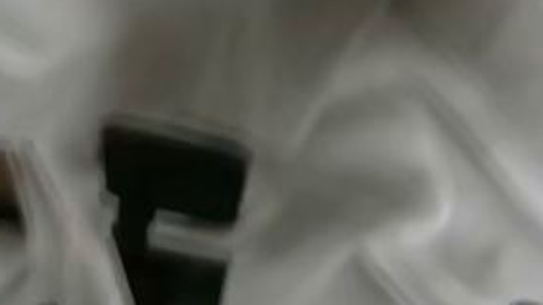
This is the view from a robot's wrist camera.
The spot at (81, 123) appears at a camera distance of 21 centimetres.
Seen from the camera, the spot at (217, 194) lies at a depth of 21 centimetres.
A string stretched from the spot at (532, 277) to the spot at (81, 123) would measure 17 centimetres.
Relative to the camera, the spot at (363, 246) sits at a depth of 22 centimetres.
